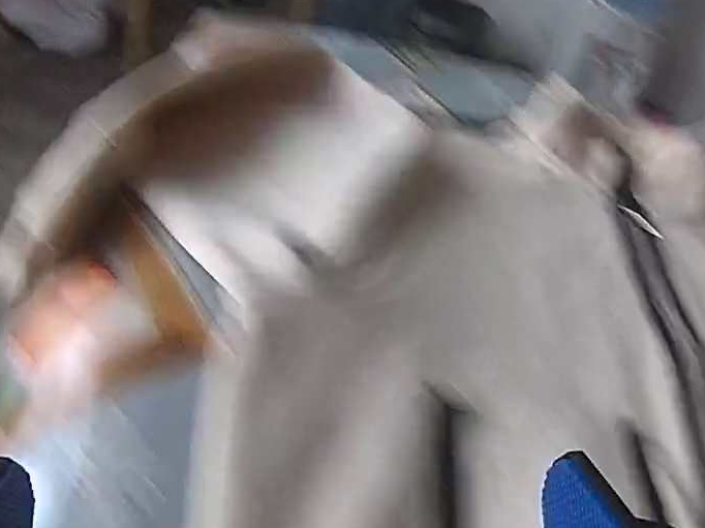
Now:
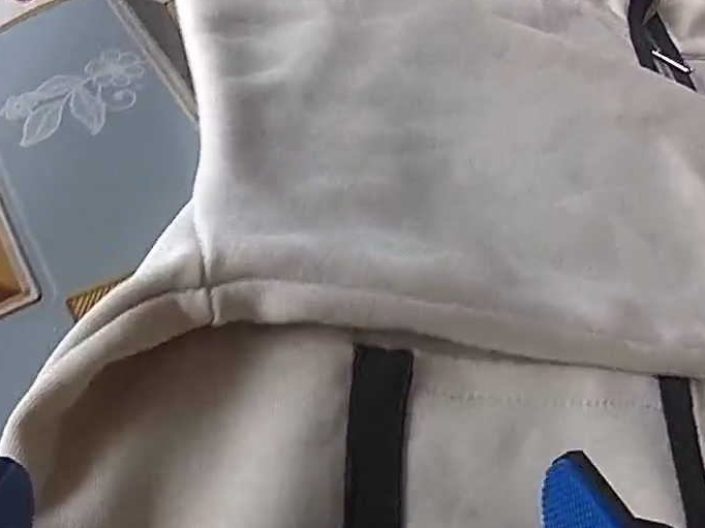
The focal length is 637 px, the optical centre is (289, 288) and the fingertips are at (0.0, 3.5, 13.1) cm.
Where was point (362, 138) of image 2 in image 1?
[410, 262]
